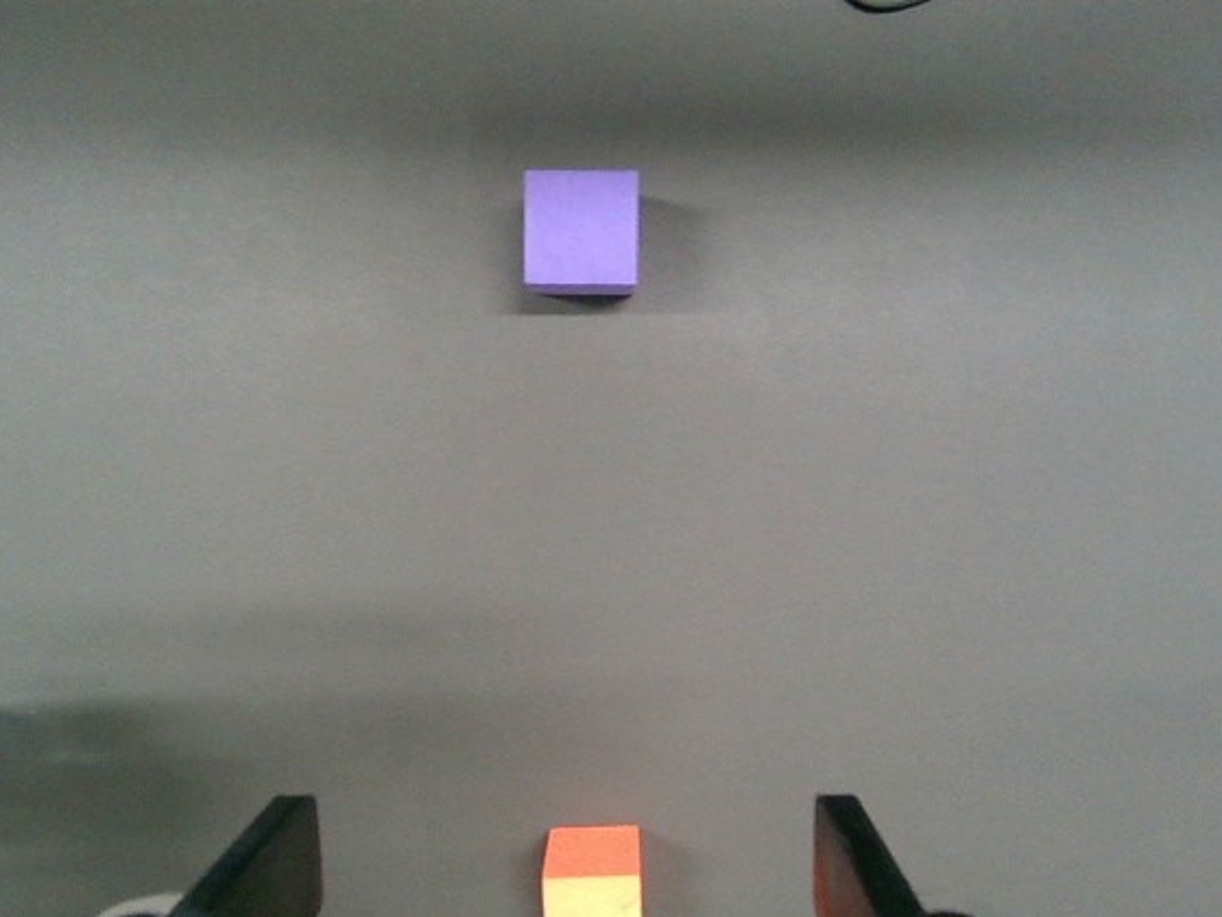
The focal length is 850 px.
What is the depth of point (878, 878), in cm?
11.9
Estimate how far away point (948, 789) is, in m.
0.564
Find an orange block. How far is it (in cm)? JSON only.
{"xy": [592, 874], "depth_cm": 53.0}
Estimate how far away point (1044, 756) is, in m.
0.559
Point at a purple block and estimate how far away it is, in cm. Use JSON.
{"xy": [579, 212], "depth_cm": 45.1}
